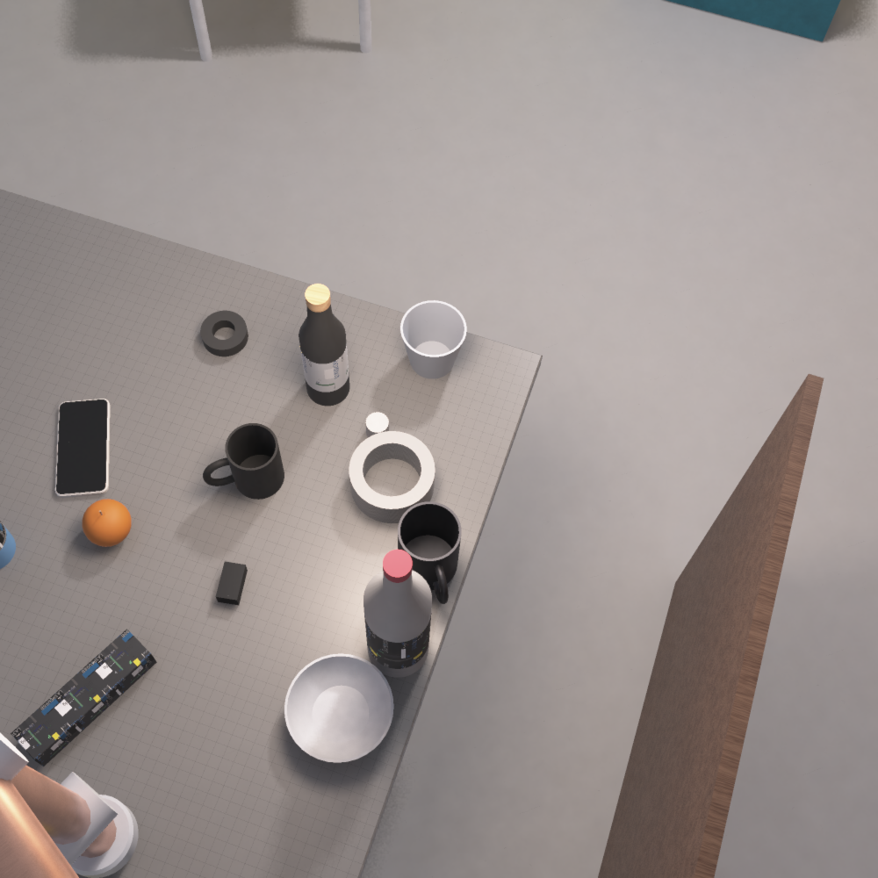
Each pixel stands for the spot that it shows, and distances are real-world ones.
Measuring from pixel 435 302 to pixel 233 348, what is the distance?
0.290 meters

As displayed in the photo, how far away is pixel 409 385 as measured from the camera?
160.8 cm

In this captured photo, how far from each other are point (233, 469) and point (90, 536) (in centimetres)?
19.6

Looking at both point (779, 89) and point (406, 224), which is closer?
point (406, 224)

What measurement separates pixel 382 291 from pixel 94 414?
1016mm

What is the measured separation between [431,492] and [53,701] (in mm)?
526

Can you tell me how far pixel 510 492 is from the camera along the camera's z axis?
7.466 ft

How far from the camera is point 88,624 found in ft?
4.732

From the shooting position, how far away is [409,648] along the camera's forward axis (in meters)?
1.320

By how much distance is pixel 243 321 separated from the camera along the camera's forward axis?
162.3 cm

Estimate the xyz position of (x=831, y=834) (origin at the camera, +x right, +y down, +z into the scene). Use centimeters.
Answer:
(68.1, 68.5, 200.5)

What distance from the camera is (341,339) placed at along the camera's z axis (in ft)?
4.816

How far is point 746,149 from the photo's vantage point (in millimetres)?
2679

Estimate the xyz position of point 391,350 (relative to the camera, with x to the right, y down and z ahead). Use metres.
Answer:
(-0.067, -0.124, 1.631)

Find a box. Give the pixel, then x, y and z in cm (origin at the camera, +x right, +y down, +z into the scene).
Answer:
(83, 698), at (-41.8, 30.6, 136.2)

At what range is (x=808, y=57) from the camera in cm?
281.3

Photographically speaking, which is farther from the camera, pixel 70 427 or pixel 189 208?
pixel 189 208
